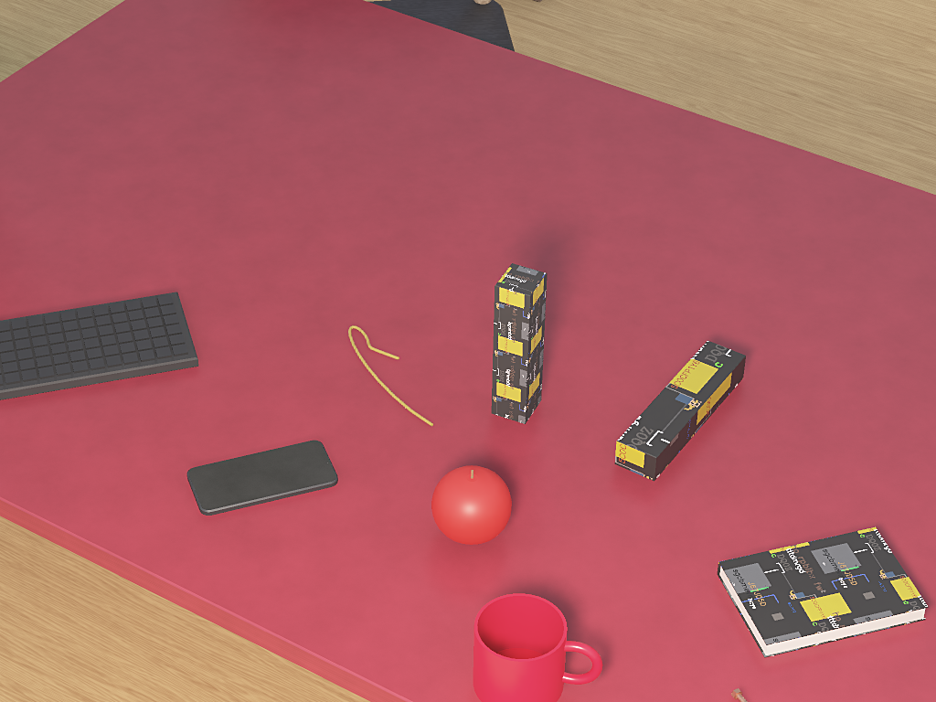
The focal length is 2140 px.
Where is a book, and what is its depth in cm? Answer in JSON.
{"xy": [821, 591], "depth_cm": 215.5}
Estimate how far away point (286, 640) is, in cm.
212.1
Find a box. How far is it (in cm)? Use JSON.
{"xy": [518, 343], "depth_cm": 230.8}
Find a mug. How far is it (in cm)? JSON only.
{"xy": [525, 639], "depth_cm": 210.2}
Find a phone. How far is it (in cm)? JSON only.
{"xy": [261, 477], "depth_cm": 229.1}
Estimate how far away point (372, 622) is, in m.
2.140
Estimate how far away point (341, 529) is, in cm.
224.3
